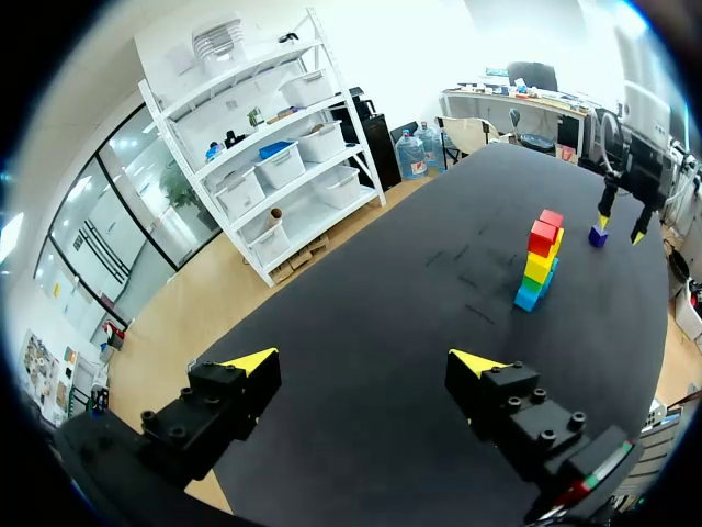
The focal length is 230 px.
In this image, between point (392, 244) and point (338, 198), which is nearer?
point (392, 244)

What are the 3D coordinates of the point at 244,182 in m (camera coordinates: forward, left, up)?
(1.189, 0.702, 0.511)

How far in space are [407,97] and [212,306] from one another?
280.0 centimetres

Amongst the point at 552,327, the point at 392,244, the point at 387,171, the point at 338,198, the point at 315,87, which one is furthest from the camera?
the point at 387,171

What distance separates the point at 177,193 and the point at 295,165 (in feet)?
6.515

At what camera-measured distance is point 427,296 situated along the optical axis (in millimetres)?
343

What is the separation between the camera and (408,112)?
2024mm

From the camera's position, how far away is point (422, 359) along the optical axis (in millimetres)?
280

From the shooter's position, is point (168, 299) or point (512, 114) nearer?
point (512, 114)

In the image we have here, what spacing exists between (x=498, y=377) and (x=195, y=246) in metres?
3.403

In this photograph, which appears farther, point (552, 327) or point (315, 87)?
point (315, 87)

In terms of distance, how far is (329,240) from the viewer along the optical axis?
1.781 m

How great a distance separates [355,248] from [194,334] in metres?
1.871

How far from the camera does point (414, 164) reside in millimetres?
1954

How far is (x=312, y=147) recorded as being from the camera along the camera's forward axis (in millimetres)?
1354

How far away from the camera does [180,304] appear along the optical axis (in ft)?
6.259

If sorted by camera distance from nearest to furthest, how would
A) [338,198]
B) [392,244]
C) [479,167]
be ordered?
[392,244] → [479,167] → [338,198]

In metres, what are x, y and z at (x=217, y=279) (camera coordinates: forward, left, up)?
(1.959, 1.413, -0.111)

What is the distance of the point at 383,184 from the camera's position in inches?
79.05

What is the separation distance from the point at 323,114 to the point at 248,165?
778 millimetres

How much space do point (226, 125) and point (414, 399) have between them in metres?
1.900

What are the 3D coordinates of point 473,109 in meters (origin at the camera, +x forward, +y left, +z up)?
(2.306, -1.513, 2.148)

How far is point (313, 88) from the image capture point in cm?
109.3
